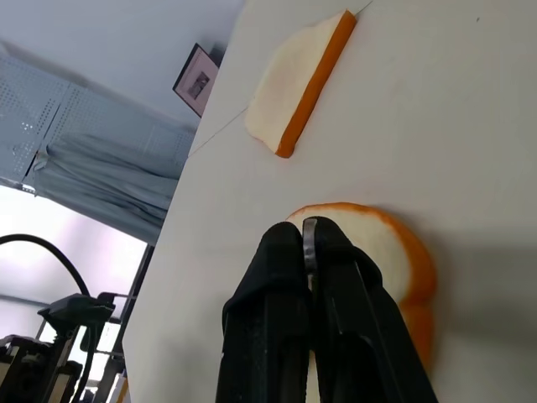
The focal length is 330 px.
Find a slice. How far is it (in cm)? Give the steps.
Pixel: (291, 84)
Edge pixels: (264, 142), (323, 20)
Apparent size = √((323 - 264)² + (142 - 20)²) = 136 px
Real size ≈ 10.3 cm
Distance = focal length × real size / apparent size = 330 × 10.3 / 136 = 25.0 cm
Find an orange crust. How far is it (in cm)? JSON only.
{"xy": [341, 34], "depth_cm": 23.3}
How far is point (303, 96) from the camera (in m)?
0.24
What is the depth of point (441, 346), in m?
0.11
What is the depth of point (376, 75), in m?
0.19
